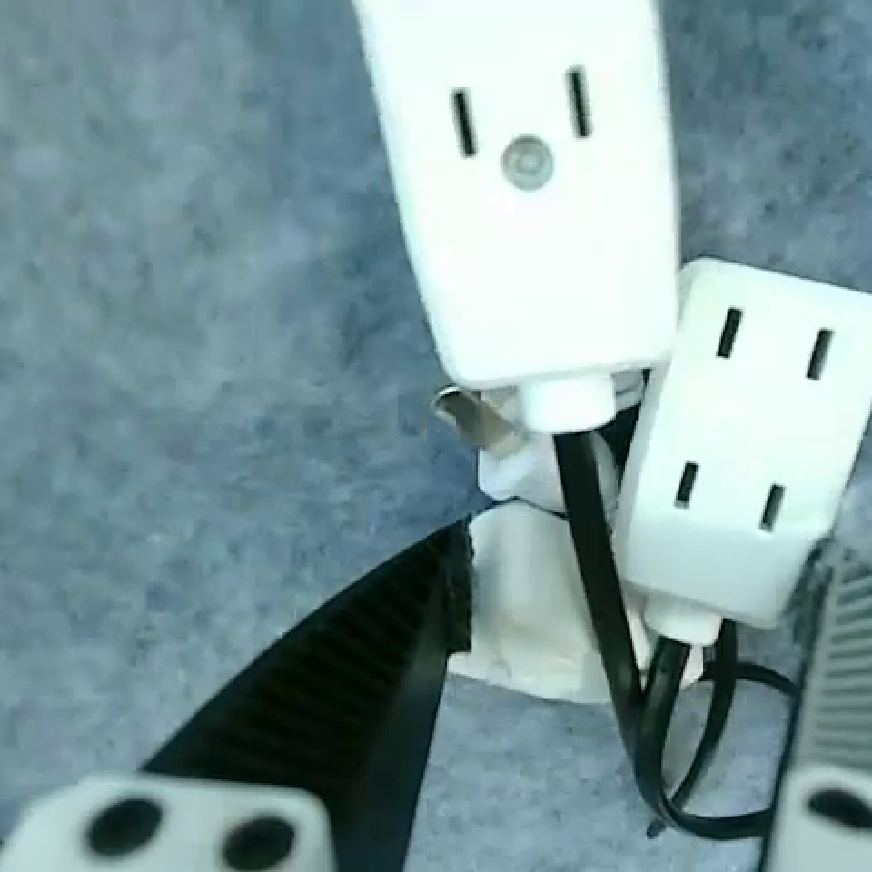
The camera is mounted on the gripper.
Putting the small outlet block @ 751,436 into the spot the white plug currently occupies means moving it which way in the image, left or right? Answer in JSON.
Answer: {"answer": "left"}
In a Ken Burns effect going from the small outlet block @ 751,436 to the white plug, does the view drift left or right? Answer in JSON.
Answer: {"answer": "left"}
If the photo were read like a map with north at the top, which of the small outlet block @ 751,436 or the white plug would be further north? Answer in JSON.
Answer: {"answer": "the small outlet block"}
